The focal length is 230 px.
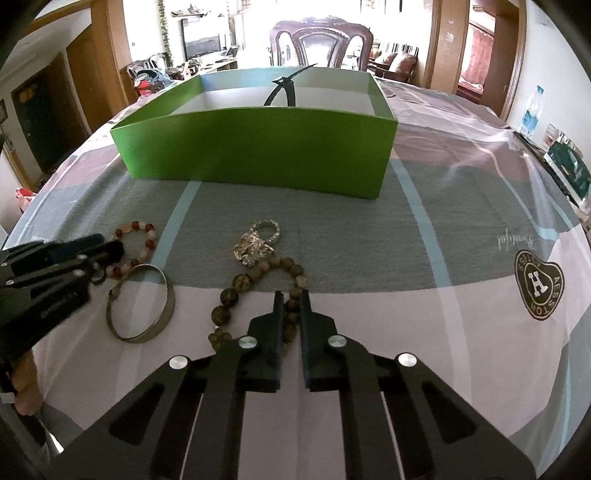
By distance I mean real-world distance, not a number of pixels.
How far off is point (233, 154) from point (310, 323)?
0.14 metres

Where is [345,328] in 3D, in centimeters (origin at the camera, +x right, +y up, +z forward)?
(3.0, -5.0, 12.1)

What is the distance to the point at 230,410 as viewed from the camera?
1.83 inches

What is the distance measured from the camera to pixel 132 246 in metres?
0.16

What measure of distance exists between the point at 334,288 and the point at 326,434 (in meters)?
0.09

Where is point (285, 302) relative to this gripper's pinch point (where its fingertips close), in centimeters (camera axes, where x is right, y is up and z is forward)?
(-0.5, 0.0, 0.1)

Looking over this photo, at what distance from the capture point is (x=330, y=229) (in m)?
0.17

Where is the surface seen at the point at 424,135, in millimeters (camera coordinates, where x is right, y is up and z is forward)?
(201, 159, 275)

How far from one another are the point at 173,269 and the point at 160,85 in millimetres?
3145

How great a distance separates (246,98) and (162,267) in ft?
0.95

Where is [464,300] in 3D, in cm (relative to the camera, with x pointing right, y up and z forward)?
(12.3, -4.3, 12.4)

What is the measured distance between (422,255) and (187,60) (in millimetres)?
4574

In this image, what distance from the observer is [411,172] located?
0.21 m

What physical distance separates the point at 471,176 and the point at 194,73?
4.02 meters

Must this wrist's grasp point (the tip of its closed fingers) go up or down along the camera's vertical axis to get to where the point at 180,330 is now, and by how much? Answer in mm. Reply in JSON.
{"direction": "down", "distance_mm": 19}

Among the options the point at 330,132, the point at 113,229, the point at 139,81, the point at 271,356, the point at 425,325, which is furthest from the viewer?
the point at 139,81

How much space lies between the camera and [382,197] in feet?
0.61

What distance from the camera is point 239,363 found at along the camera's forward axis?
66 mm

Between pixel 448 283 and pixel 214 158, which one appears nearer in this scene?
pixel 448 283

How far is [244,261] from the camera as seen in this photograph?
145 mm

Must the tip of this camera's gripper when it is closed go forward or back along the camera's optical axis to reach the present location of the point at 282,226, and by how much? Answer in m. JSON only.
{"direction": "forward", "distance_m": 0.039}

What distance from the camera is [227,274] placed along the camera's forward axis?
144 mm

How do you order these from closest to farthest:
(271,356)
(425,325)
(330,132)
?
(271,356), (425,325), (330,132)

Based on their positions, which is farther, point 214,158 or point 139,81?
point 139,81

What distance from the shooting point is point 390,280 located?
0.14 m

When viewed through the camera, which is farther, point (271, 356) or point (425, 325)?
point (425, 325)

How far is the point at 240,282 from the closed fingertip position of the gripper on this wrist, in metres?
0.04
